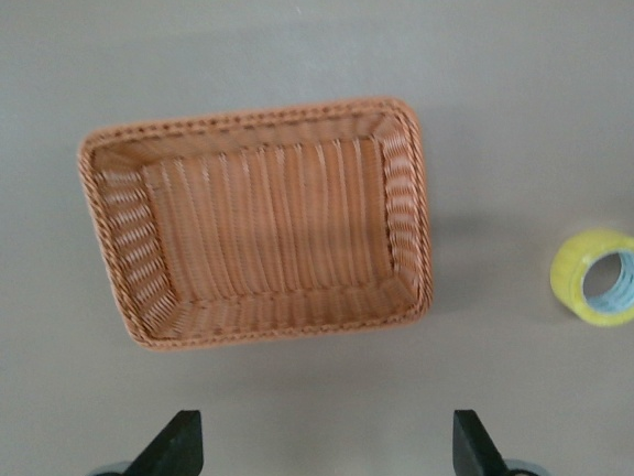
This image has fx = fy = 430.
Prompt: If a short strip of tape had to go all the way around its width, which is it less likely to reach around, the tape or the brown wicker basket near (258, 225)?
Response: the brown wicker basket

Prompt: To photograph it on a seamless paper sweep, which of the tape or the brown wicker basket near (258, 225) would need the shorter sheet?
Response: the tape

